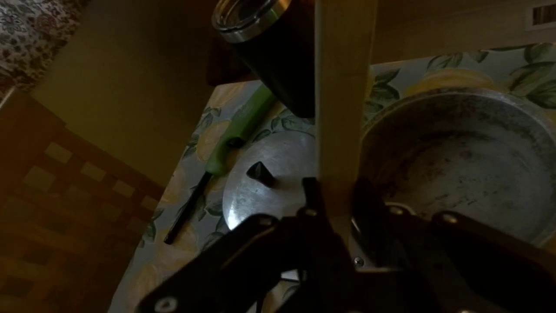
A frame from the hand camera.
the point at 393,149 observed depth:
34.0 centimetres
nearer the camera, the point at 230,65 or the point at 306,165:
The point at 306,165
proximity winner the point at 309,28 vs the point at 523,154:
The point at 523,154
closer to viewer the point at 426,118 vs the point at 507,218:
The point at 507,218
